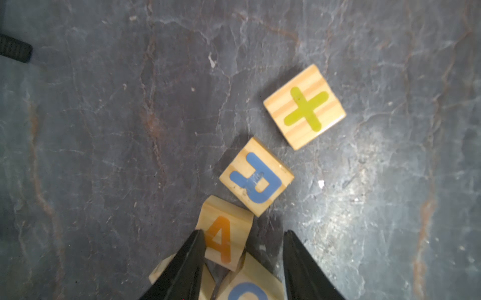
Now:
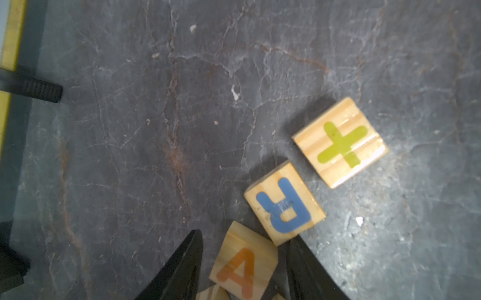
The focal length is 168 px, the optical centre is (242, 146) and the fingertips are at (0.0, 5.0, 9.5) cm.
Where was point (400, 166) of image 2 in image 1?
[359, 133]
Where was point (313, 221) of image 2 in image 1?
[284, 186]
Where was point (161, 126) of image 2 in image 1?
[137, 92]
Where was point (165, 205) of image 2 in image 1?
[141, 171]
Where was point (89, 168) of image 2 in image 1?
[62, 133]
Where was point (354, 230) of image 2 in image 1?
[316, 192]
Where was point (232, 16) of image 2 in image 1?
out of view
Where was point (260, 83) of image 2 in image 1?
[237, 52]
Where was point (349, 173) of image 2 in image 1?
[311, 136]
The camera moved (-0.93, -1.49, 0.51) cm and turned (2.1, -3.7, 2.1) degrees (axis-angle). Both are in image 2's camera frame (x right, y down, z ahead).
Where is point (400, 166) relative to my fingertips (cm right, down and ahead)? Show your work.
In image 1: (359, 133)
Lens distortion: small, but non-square pixels can throw off triangulation
Depth by eye ≈ 8.4 cm
Right of the camera = (x − centre x) × depth ÷ focal length = (400 − 242) × 8.4 ÷ 168 = 7.9 cm
Down from the camera = (y − centre y) × depth ÷ focal length = (166 − 146) × 8.4 ÷ 168 = 1.0 cm
From the fingertips = (right, down, depth) − fingertips = (7.9, 1.0, 8.4) − (0.0, 5.0, 9.5) = (7.9, -4.0, -1.1) cm
Is that point where the fingertips would close? no
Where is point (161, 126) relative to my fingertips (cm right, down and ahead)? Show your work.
In image 1: (137, 92)
Lens distortion: small
Without the rotation = (137, 92) rotated by (-2.1, 3.7, -2.1) degrees = (151, 104)
Shift in y = 104 − 126 = -22 px
Pixels from centre = 104 − 146 = -42 px
Depth = (focal length × move down − pixels from centre × move ahead) ÷ shift = (168 × (-1.49) − (-42) × 0.51) ÷ (-22) = (-250.32 − (-21.42)) ÷ (-22) = -228.9 ÷ (-22) = 10.4 cm
Right of the camera = (x − centre x) × depth ÷ focal length = (161 − 242) × 10.4 ÷ 168 = -5.0 cm
Down from the camera = (y − centre y) × depth ÷ focal length = (126 − 146) × 10.4 ÷ 168 = -1.2 cm
From the fingertips = (right, down, depth) − fingertips = (-5.0, -1.2, 10.4) − (0.0, 5.0, 9.5) = (-5.0, -6.2, 0.9) cm
Is that point where the fingertips would close? no
